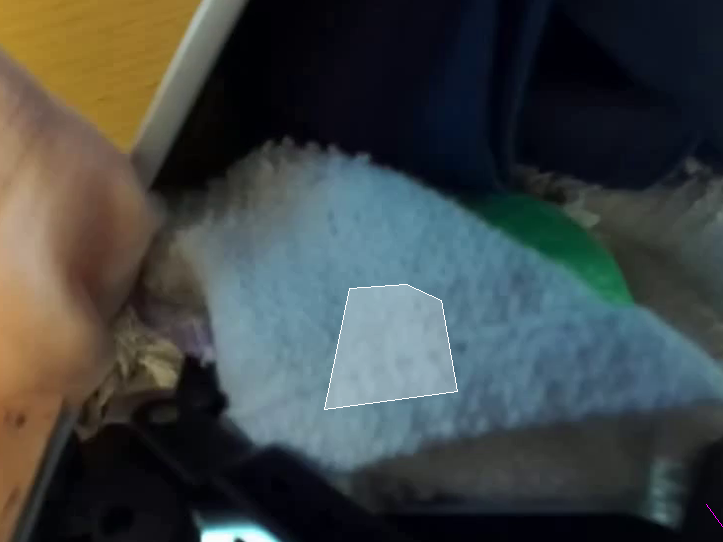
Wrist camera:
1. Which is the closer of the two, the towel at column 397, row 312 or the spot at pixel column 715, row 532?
The spot at pixel column 715, row 532.
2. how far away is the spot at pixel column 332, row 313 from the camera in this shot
Approx. 0.120 meters.
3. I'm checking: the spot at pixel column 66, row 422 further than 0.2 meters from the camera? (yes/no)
No.
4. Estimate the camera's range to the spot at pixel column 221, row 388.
Approx. 0.123 meters.
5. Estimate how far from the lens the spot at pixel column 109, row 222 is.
Approx. 0.136 meters.
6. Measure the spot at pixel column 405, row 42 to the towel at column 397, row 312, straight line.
Approx. 0.056 meters.
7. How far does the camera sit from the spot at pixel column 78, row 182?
Approx. 0.128 meters.
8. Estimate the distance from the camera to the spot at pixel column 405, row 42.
Approx. 0.140 meters.
